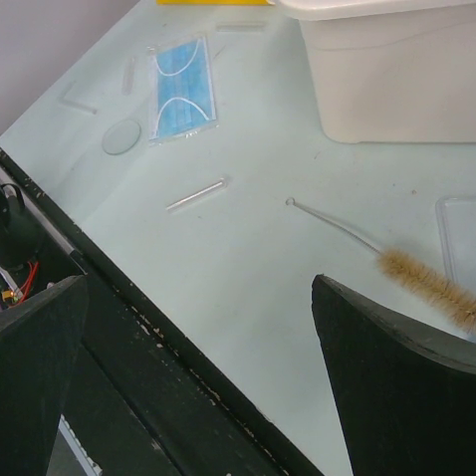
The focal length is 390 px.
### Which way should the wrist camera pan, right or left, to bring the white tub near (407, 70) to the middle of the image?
right

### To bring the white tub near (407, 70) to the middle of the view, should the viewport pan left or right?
right

